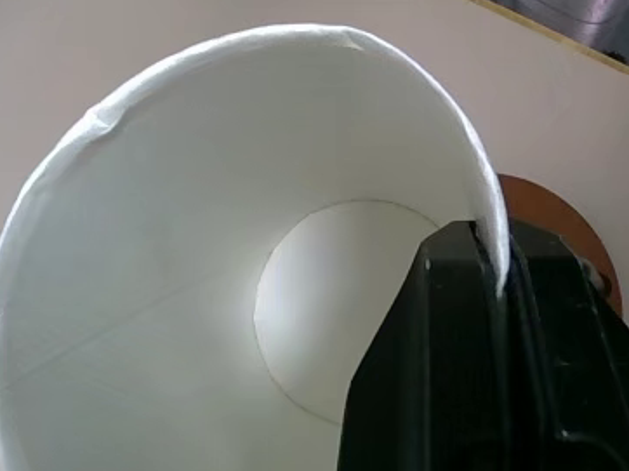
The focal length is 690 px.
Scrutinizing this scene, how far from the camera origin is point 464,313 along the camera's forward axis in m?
0.069

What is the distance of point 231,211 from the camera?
132mm

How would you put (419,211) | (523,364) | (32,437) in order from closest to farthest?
(523,364)
(32,437)
(419,211)

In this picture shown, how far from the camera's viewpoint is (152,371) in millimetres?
119

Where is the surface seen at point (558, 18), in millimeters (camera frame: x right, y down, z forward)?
(160, -143, 426)

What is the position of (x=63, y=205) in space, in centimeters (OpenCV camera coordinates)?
(-3.3, -0.4, 9.7)

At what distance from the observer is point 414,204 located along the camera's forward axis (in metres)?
0.137

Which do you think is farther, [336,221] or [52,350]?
[336,221]

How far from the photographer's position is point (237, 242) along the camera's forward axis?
0.139 metres

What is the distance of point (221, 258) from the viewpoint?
0.450 ft

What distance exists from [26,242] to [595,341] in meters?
0.072

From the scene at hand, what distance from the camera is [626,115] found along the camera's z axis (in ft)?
0.806

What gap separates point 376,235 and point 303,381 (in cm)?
3.4

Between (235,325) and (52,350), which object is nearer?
(52,350)

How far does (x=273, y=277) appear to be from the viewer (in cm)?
14.8

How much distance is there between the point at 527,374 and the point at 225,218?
3.18 inches

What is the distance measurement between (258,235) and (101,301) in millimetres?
40

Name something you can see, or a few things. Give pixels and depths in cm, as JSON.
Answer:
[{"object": "cup", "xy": [198, 289], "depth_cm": 13.4}]
